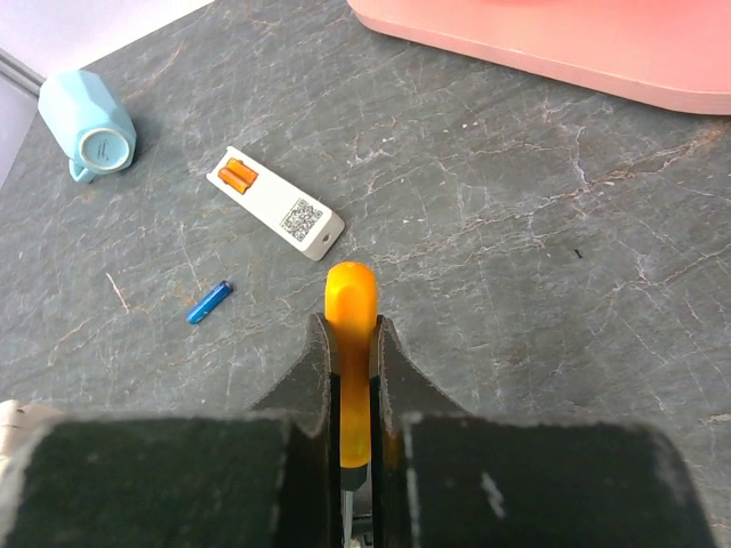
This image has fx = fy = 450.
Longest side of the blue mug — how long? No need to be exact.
12 centimetres

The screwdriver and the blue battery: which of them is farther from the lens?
The blue battery

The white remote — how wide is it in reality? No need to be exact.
3 centimetres

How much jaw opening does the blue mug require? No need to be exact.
8 centimetres

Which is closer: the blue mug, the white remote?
The white remote

